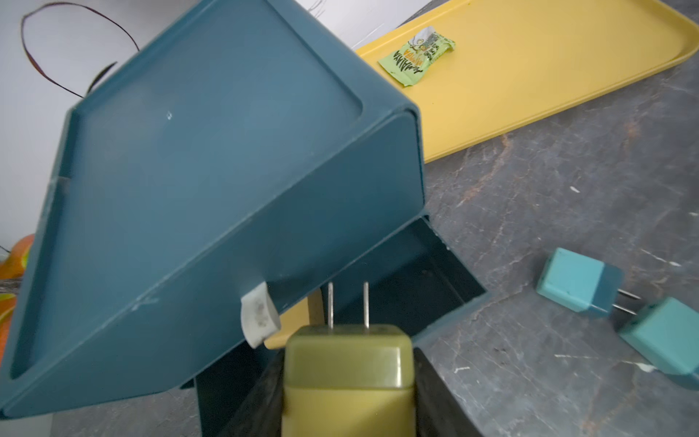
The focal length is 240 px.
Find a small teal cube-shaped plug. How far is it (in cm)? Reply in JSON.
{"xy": [581, 283], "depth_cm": 20.3}
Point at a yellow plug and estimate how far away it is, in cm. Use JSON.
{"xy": [348, 365], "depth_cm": 7.4}
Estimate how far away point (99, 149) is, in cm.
15.2
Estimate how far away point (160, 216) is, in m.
0.103
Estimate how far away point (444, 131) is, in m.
0.329
